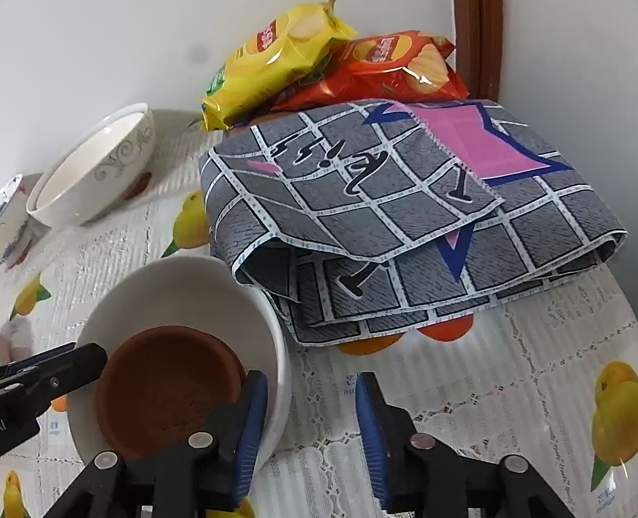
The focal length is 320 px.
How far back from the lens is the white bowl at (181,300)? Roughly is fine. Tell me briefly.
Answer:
Roughly 158 mm.
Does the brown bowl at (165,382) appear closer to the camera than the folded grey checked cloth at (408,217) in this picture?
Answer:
yep
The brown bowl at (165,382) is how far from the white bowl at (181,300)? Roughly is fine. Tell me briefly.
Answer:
Around 45 mm, point to point.
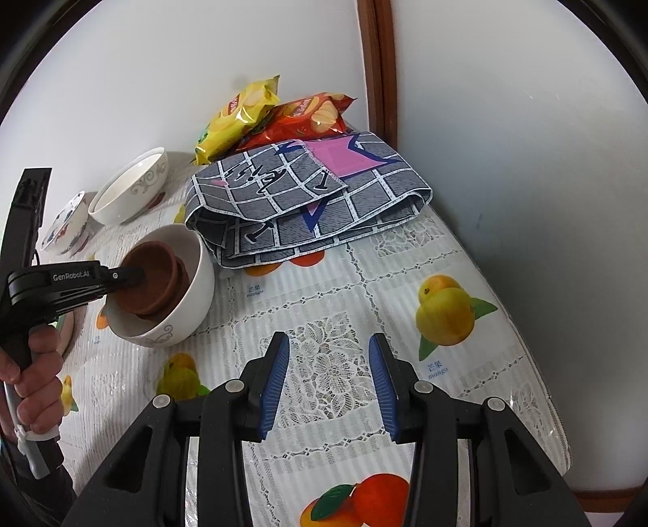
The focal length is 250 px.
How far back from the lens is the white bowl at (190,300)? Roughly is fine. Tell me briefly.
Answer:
Roughly 167 mm.
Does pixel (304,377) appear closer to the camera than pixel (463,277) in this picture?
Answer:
yep
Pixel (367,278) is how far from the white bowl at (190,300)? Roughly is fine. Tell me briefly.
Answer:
Around 150 mm, point to point.
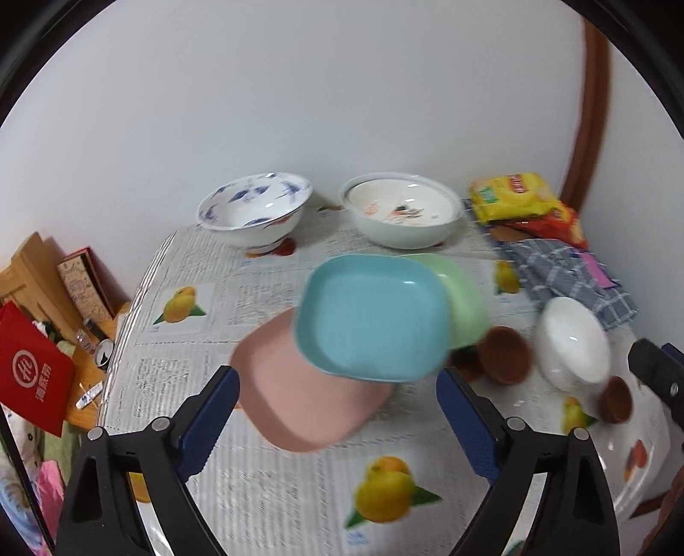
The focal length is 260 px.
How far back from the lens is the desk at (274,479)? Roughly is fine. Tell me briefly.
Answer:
Roughly 191 mm.
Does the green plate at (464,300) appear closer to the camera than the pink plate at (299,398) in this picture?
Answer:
nope
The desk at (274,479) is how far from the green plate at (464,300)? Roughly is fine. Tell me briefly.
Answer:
Around 308 mm, point to point.
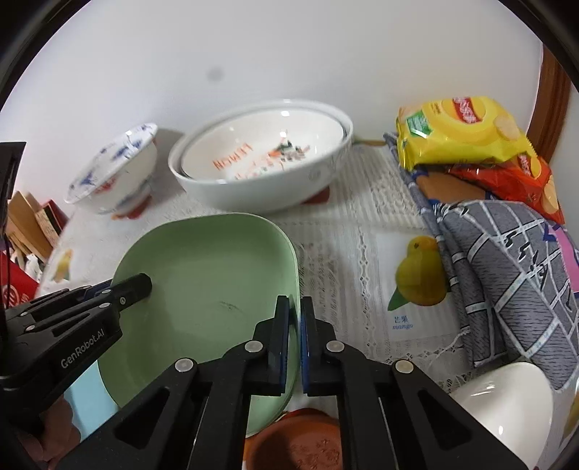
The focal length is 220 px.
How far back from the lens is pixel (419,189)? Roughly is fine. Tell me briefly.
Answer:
Roughly 221 mm.
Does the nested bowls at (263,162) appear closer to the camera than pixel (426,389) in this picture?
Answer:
nope
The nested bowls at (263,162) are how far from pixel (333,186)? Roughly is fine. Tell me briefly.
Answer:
Around 92 mm, point to point.
